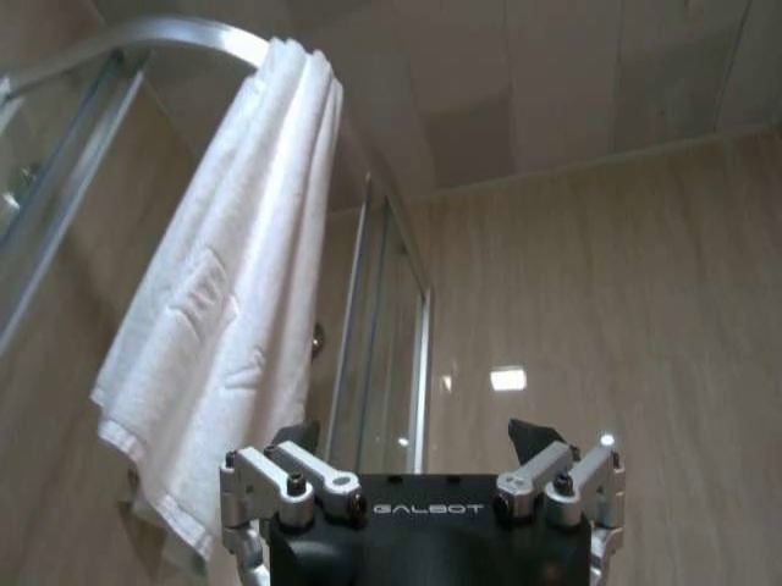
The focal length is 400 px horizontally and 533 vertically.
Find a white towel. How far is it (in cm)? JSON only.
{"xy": [204, 372], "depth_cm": 48.8}
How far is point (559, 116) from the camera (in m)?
1.32
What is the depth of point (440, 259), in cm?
146.0
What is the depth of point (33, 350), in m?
1.02
